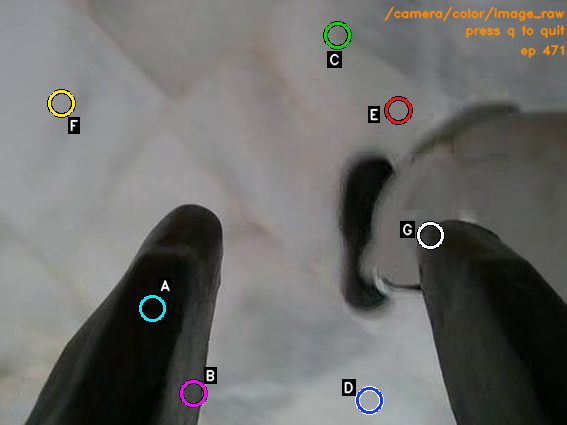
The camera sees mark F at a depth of 64.1 cm.
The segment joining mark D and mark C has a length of 47.2 cm.
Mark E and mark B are 56.4 cm apart.
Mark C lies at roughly 59.6 cm from the camera.
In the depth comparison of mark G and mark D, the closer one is mark G.
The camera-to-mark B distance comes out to 7.7 cm.
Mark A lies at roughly 6.5 cm from the camera.
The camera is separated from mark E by 59.5 cm.
